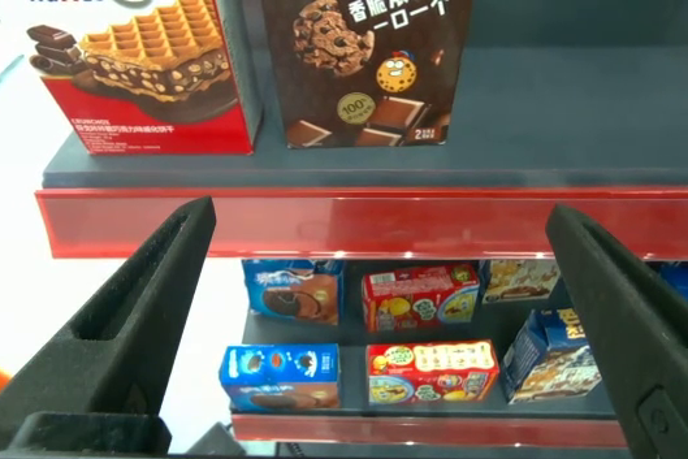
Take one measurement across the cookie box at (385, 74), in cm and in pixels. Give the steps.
True span ≈ 8.9 cm
Edges: (275, 74), (458, 74)
Span in pixels = 458 − 275 = 183 px
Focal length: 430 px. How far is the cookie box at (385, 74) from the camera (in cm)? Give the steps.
Distance = focal length × true span / span in pixels = 430 × 8.9 / 183 = 20.9 cm
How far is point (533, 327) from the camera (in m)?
0.46
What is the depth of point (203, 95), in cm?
21.1
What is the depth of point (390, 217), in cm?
22.9
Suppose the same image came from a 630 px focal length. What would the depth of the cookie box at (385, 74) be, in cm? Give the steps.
Distance = focal length × true span / span in pixels = 630 × 8.9 / 183 = 30.6 cm
